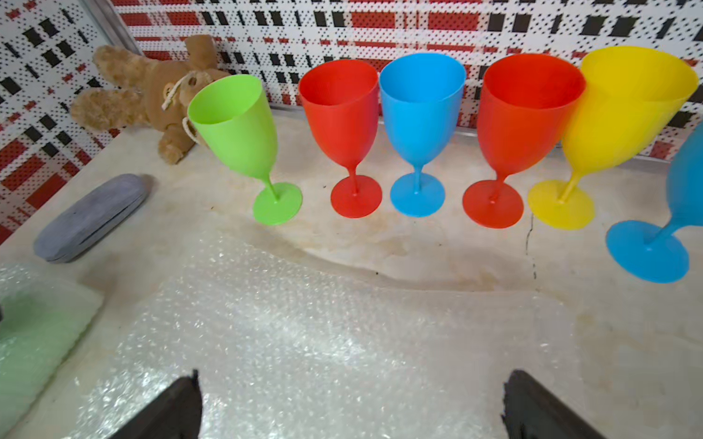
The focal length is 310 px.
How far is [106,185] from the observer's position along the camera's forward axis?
19.15 inches

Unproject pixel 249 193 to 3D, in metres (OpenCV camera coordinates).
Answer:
(-0.161, -0.038, 0.491)

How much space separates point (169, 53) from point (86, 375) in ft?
1.881

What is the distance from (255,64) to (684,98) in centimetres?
59.9

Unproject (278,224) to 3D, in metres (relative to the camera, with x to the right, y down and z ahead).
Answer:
(-0.104, 0.007, 0.447)

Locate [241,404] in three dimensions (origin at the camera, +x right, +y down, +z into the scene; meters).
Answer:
(-0.112, 0.176, 0.316)

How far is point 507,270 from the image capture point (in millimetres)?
366

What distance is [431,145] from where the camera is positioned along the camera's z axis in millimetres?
331

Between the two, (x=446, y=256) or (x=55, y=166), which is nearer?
(x=446, y=256)

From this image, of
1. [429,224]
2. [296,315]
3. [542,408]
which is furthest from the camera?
[429,224]

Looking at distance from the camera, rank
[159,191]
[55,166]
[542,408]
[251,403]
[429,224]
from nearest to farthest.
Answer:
[542,408], [251,403], [429,224], [159,191], [55,166]

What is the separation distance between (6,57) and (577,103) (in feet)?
2.610

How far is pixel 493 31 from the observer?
1.395 feet

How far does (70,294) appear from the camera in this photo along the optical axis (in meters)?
0.359

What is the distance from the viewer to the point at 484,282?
0.361 meters

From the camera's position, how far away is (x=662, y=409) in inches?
10.83

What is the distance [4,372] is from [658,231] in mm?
726

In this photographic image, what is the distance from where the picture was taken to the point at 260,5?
50.9 centimetres

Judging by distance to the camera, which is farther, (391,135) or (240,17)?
(240,17)

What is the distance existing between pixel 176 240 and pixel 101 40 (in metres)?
0.469

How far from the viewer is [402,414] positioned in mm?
295

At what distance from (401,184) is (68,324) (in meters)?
0.446

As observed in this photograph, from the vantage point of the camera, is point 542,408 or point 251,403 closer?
point 542,408
